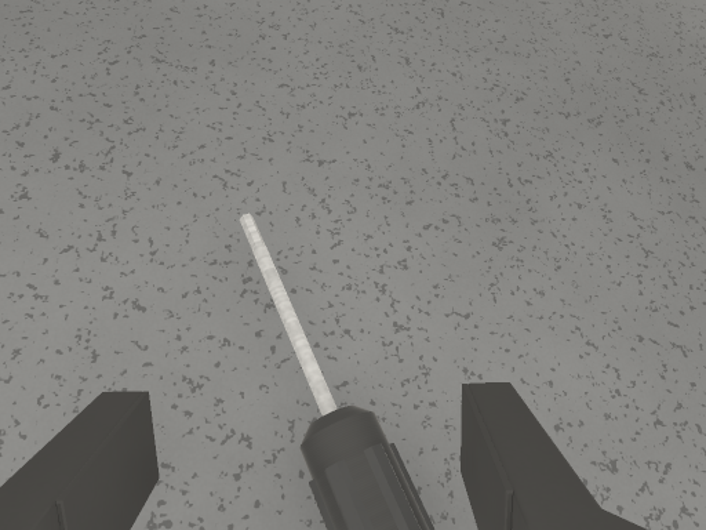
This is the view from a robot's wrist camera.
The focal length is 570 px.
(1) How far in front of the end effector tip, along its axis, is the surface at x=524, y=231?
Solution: The remaining forward travel before the fingers are even with the surface at x=524, y=231 is 7.1 centimeters.
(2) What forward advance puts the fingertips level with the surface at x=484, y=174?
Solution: To be level with the surface at x=484, y=174, the gripper must still advance 8.5 centimeters.
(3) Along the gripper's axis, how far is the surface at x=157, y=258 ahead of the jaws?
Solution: Moving straight along its axis, the tool tip reaches the level of the surface at x=157, y=258 after 4.3 centimeters.
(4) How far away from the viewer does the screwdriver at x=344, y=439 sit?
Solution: The depth of the screwdriver at x=344, y=439 is 11.0 centimeters.
